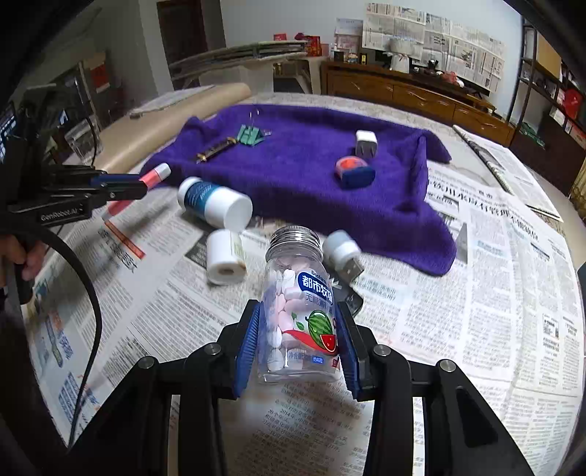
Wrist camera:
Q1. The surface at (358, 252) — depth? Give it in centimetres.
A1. Around 15.6 cm.

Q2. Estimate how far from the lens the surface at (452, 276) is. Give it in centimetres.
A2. Around 15.8 cm.

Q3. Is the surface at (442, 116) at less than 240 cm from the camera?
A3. Yes.

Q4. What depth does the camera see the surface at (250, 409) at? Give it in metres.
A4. Around 0.111 m.

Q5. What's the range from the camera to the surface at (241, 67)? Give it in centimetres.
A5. Around 103.7 cm.

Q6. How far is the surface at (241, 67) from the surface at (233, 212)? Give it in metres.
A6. Around 1.431 m.

